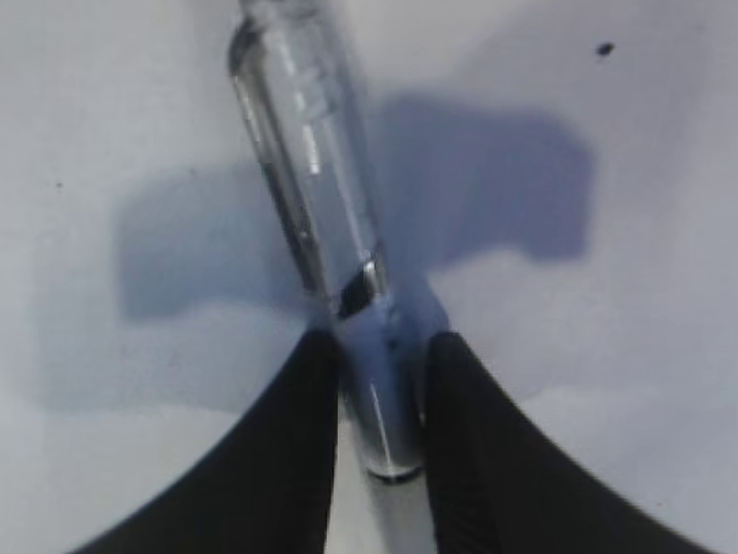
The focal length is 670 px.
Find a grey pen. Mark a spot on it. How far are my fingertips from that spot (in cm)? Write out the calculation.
Where the fingertips would meet: pixel (381, 382), depth ≈ 12.0 cm
Grey pen: pixel (288, 71), depth ≈ 9.8 cm
Forward = object depth - fingertip depth = 9.8 - 12.0 = -2.2 cm
Right of the fingertips ≈ -1.4 cm
Down from the fingertips ≈ -5.2 cm
Distance = √(forward² + right² + down²) = √((-2.2)² + (-1.4)² + (-5.2)²) = 5.8 cm
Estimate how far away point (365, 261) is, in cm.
10.8
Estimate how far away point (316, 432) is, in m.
0.090
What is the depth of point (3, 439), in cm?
11.7
